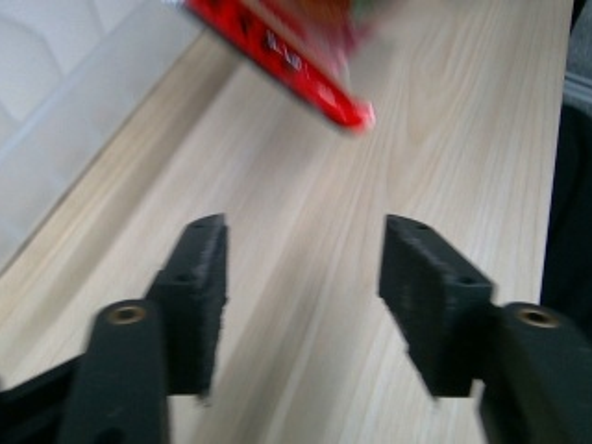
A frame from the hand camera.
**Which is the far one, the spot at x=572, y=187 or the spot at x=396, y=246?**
The spot at x=572, y=187.

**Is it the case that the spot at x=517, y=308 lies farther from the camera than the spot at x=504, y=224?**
No.

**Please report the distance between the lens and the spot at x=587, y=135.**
315 millimetres.

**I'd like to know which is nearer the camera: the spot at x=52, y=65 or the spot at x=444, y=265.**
The spot at x=444, y=265.

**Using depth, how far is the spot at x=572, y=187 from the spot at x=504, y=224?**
142 millimetres.

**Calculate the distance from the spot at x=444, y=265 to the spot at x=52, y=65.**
219 millimetres.

